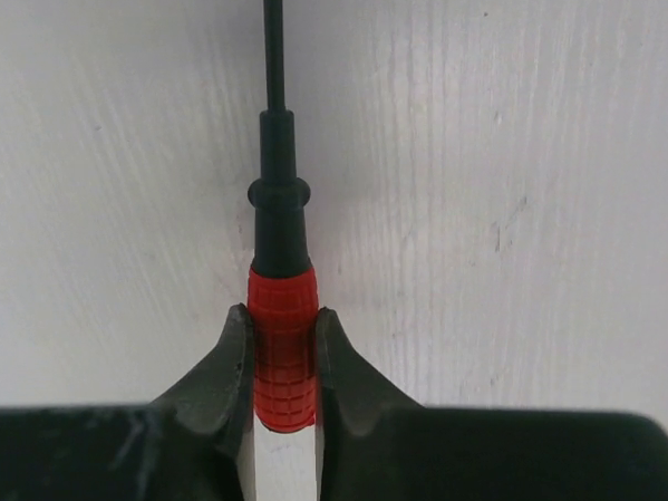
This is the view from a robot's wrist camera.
depth at the screwdriver near (282, 349): 131 mm
the screwdriver near (282, 349) to the spot at (335, 394) straight line: 53 mm
the spot at (193, 3) / the spot at (660, 244) distance: 168 mm
more distant: the spot at (660, 244) or the spot at (335, 394): the spot at (660, 244)
the spot at (300, 302) z-depth: 128 mm
